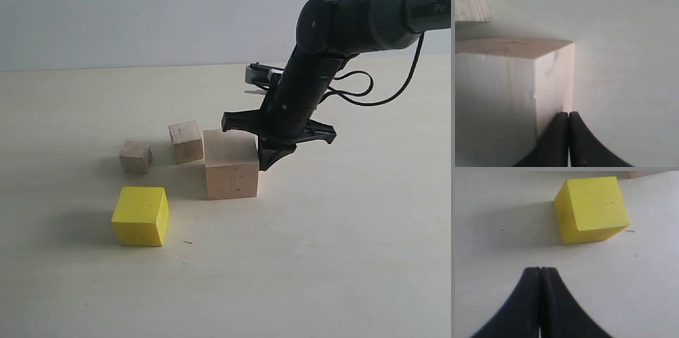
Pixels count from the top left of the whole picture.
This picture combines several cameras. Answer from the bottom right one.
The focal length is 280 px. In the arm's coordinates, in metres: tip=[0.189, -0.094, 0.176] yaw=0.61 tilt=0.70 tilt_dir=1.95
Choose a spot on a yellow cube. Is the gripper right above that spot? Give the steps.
Yellow cube: pixel (592, 209)
Going straight down, the gripper lands at: (506, 298)
Gap right in the image ≈ 0.082 m
Gap up in the image ≈ 0.089 m
Image right, in the arm's axes = (cos(yaw), sin(yaw)) = (cos(0.61), sin(0.61)) = (0.820, 0.573)
Image up, in the arm's axes = (-sin(yaw), cos(yaw)) = (-0.573, 0.820)
Move = gap right × image right + gap up × image up = 0.082 × (0.820, 0.573) + 0.089 × (-0.573, 0.820) = (0.016, 0.120) m
Goal = tip + move = (0.189, -0.094) + (0.016, 0.120) = (0.205, 0.026) m
Length of the move = √(0.016² + 0.120²) = 0.121 m
Lined up (within 0.02 m)? 0.121 ≥ 0.02, so no
